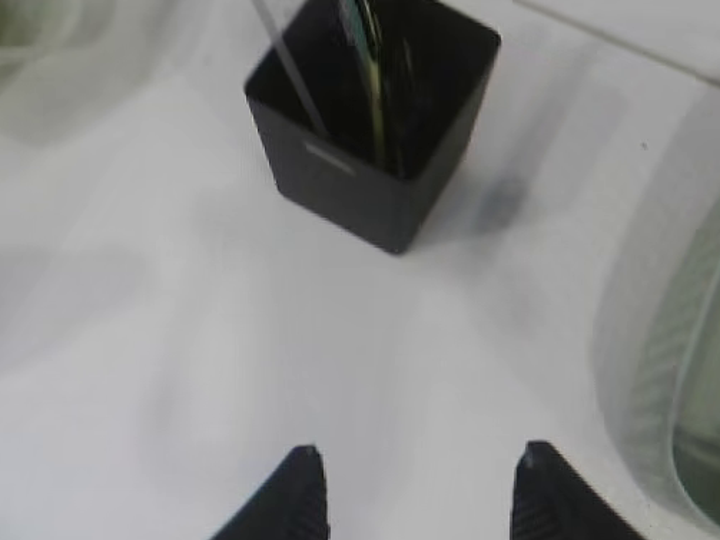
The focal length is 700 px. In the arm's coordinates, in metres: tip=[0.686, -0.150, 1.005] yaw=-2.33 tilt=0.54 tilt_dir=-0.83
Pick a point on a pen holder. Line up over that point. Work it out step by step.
Pen holder: pixel (332, 175)
Going straight down, the gripper lands at: (389, 422)
Gap right in the image: about -0.024 m
Gap up in the image: about 0.102 m
Image right, in the arm's axes = (cos(yaw), sin(yaw)) = (cos(-2.33), sin(-2.33)) = (-0.688, -0.725)
Image up, in the arm's axes = (-sin(yaw), cos(yaw)) = (0.725, -0.688)
Move = gap right * image right + gap up * image up = -0.024 * (-0.688, -0.725) + 0.102 * (0.725, -0.688) = (0.090, -0.053) m
New position = tip + move = (0.686, -0.150) + (0.090, -0.053) = (0.776, -0.203) m
Distance to move = sqrt(0.090^2 + (-0.053)^2) = 0.104 m
Lined up already (within 0.02 m)? 0.104 >= 0.02, so no
